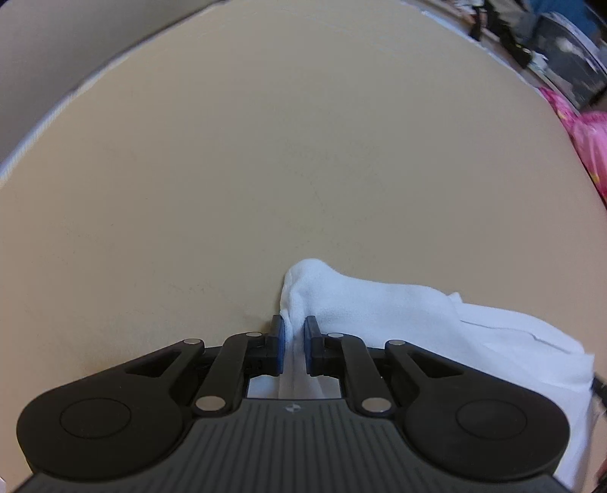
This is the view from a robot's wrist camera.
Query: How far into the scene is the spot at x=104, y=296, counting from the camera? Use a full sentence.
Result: The estimated depth of the spot at x=104, y=296 from the camera is 16.3 cm.
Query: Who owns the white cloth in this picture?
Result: Can't tell from the photo
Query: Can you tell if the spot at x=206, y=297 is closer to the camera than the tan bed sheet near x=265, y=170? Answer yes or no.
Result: yes
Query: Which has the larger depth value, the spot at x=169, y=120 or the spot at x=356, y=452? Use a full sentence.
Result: Checking the spot at x=169, y=120 against the spot at x=356, y=452, the farther from the camera turns out to be the spot at x=169, y=120.
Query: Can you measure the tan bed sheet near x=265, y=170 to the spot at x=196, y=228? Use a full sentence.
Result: The real-world distance between the tan bed sheet near x=265, y=170 and the spot at x=196, y=228 is approximately 7.8 cm.
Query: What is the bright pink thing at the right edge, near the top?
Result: A piece of pink patterned fabric
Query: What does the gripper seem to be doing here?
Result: Picking up a white cloth
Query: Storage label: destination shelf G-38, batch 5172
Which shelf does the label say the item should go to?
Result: G-38
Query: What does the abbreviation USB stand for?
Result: Universal Serial Bus
